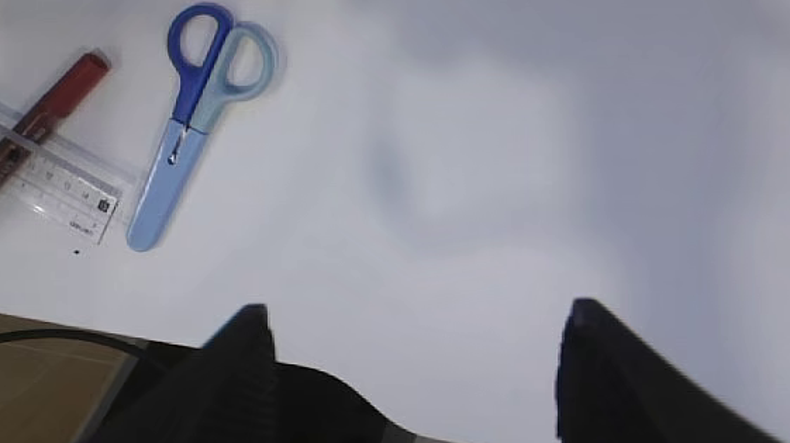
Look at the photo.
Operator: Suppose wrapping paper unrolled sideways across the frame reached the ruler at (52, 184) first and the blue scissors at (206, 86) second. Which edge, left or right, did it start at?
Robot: left
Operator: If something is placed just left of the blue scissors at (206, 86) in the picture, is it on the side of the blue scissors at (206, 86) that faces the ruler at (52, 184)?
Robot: yes
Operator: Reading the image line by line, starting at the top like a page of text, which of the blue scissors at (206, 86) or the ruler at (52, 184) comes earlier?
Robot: the blue scissors
